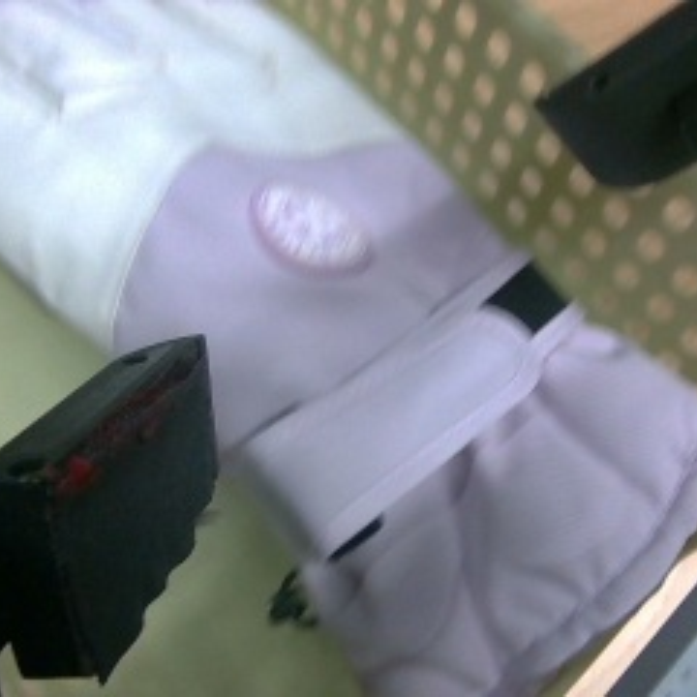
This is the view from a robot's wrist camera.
<question>Suppose a straight sweep across the picture passes the round embossed badge and then the glove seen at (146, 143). Does it end on the left or right side?</question>
<answer>left</answer>
<question>If the robot grabbed the glove when it meant to grab the round embossed badge, did it err to the right or left?</question>
<answer>left</answer>
